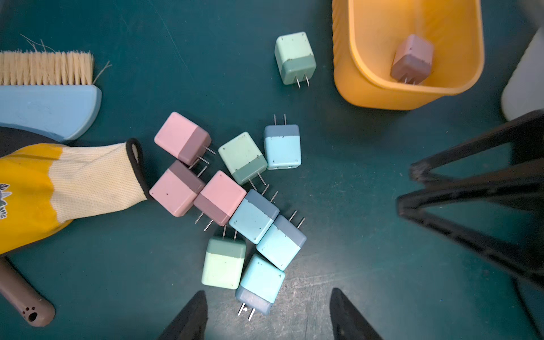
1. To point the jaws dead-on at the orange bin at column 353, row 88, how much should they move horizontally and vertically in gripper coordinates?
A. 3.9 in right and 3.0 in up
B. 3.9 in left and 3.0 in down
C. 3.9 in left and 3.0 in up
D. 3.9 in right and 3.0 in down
A
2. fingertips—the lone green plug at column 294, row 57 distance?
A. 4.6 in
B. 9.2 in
B
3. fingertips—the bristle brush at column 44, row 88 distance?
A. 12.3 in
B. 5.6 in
A
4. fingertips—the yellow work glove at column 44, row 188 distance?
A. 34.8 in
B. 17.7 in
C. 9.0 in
C
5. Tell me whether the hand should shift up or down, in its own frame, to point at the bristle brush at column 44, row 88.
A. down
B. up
B
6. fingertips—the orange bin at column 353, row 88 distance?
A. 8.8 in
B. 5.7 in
A
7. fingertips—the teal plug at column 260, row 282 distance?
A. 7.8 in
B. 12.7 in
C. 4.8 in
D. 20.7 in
C
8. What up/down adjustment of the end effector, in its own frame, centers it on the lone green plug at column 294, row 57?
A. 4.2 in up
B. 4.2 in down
A
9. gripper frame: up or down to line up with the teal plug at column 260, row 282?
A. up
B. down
B
